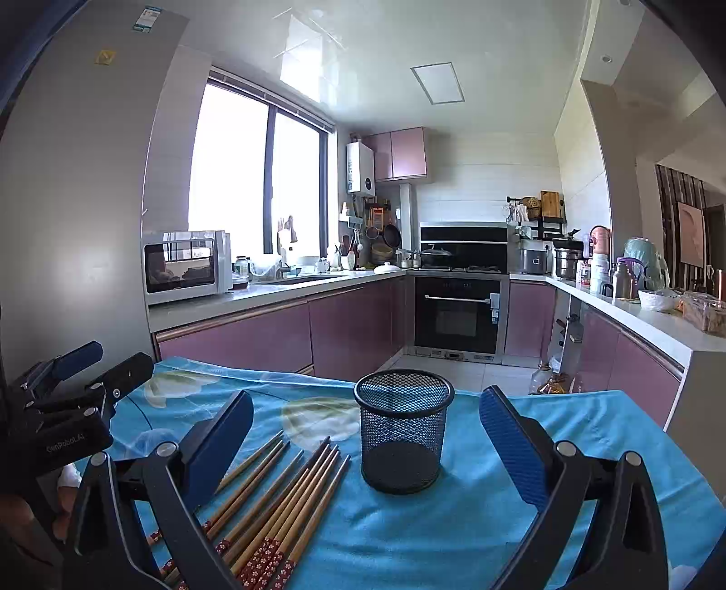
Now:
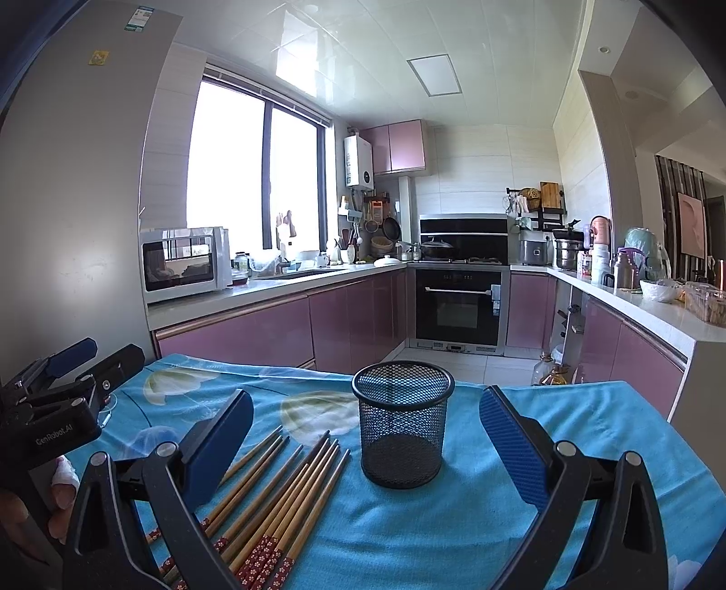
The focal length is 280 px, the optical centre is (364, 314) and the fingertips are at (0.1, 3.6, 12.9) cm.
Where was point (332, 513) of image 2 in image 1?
[333, 517]
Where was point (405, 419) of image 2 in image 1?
[405, 426]
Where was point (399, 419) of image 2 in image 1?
[399, 426]
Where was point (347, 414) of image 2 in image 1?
[348, 420]
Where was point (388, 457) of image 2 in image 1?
[388, 463]
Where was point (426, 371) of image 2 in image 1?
[426, 380]
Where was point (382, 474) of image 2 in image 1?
[381, 480]
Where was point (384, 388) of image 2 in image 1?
[385, 395]
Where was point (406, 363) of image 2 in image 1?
[406, 372]
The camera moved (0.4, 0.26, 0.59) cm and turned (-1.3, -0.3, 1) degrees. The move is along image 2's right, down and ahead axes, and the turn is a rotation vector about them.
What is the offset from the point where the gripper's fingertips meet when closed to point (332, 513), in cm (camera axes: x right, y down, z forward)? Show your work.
Same point in image 1: (333, 517)
Lens distortion: too large to triangulate
Depth by eye ~ 19.7 cm
Right of the camera ~ -2.8 cm
Down from the camera ~ 17.3 cm
From the fingertips = (right, down, depth) - fingertips = (-2.8, 17.3, 19.7) - (0.1, 3.6, 12.9) = (-2.9, 13.7, 6.8) cm
Is that point where the fingertips would close? no
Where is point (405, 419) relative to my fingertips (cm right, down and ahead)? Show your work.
Same point in image 1: (405, 426)
Lens distortion: small
Corrected for the turn = (405, 426) rotated by (1.3, 0.3, -1) degrees = (408, 418)
Disparity in x = 408 - 405 = 3 px, too small to triangulate
Depth by eye ~ 20.5 cm
Right of the camera ~ 3.2 cm
Down from the camera ~ 8.1 cm
From the fingertips = (right, down, depth) - fingertips = (3.2, 8.1, 20.5) - (0.1, 3.6, 12.9) = (3.1, 4.5, 7.6) cm
Is that point where the fingertips would close? no
